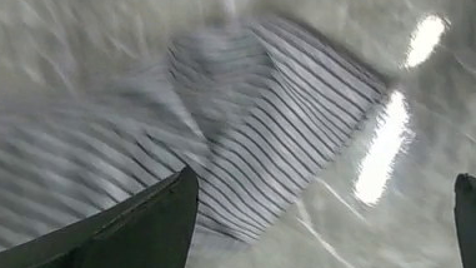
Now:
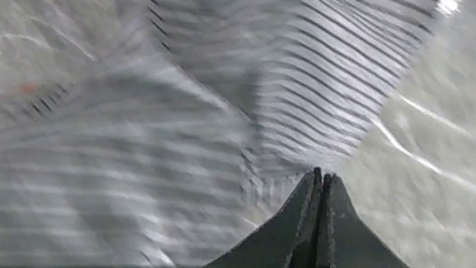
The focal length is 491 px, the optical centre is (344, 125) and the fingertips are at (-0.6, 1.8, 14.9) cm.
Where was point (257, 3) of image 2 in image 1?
[244, 75]
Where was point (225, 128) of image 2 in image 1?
[192, 147]
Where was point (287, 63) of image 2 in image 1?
[244, 132]
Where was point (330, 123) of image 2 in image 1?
[263, 191]
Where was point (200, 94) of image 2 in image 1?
[184, 118]
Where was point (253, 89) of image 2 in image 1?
[218, 136]
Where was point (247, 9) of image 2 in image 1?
[236, 77]
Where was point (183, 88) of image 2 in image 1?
[173, 110]
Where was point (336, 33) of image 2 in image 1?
[289, 118]
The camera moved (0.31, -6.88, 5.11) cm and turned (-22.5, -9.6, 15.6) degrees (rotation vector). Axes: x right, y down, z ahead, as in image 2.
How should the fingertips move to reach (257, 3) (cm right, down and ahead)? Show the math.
Match in image 1: (244, 75)
Lens distortion: small
Corrected for the turn = (244, 75) rotated by (22.5, 9.6, -15.6) degrees = (282, -112)
Parallax in y = -112 - 3 = -115 px
Pixels from centre = -112 - 125 = -237 px
Depth = (focal length × move down - pixels from centre × move ahead) / parallax = (491 × (-6.88) - (-237) × 5.11) / (-115) = (-3378.08 - (-1211.07)) / (-115) = -2167.01 / (-115) = 18.8 cm
Right of the camera = (x - centre x) × depth / focal length = (257 - 344) × 18.8 / 491 = -3.3 cm
Down from the camera = (y - centre y) × depth / focal length = (3 - 125) × 18.8 / 491 = -4.7 cm
From the fingertips = (right, down, depth) - fingertips = (-3.3, -4.7, 18.8) - (-0.6, 1.8, 14.9) = (-2.7, -6.5, 3.9) cm
Would the fingertips close on that exact spot? no
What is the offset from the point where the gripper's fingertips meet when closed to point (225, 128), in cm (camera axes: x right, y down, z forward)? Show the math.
Match in image 1: (192, 147)
Lens distortion: small
Corrected for the turn = (192, 147) rotated by (22.5, 9.6, -15.6) degrees = (259, -17)
Parallax in y = -17 - 128 = -145 px
Pixels from centre = -17 - 125 = -142 px
Depth = (focal length × move down - pixels from centre × move ahead) / parallax = (491 × (-6.88) - (-142) × 5.11) / (-145) = (-3378.08 - (-725.62)) / (-145) = -2652.46 / (-145) = 18.3 cm
Right of the camera = (x - centre x) × depth / focal length = (225 - 344) × 18.3 / 491 = -4.4 cm
Down from the camera = (y - centre y) × depth / focal length = (128 - 125) × 18.3 / 491 = 0.1 cm
From the fingertips = (right, down, depth) - fingertips = (-4.4, 0.1, 18.3) - (-0.6, 1.8, 14.9) = (-3.8, -1.7, 3.4) cm
Would the fingertips close on that exact spot? no
